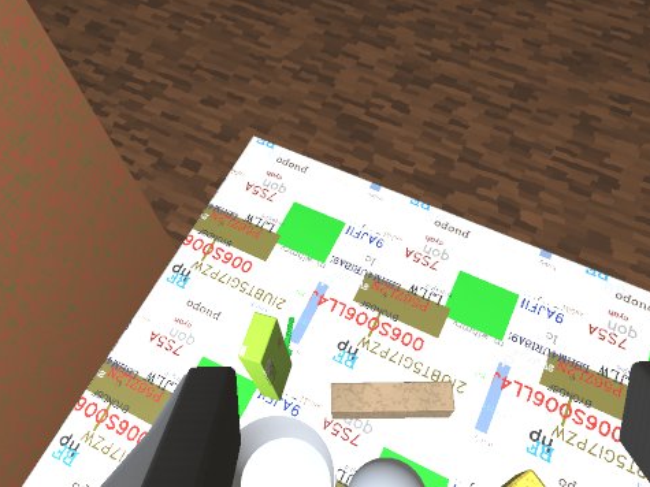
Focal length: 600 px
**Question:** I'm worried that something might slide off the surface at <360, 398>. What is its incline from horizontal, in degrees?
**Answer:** 0°

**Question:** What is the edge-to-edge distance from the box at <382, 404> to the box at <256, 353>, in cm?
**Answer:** 3.7 cm

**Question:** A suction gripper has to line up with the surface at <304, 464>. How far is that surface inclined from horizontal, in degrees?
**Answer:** 0°

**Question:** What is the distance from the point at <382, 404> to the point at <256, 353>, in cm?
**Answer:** 11.9 cm

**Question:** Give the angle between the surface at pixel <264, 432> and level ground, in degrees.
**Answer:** 85°

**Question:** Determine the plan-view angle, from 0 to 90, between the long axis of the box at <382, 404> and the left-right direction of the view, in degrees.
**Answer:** 0°

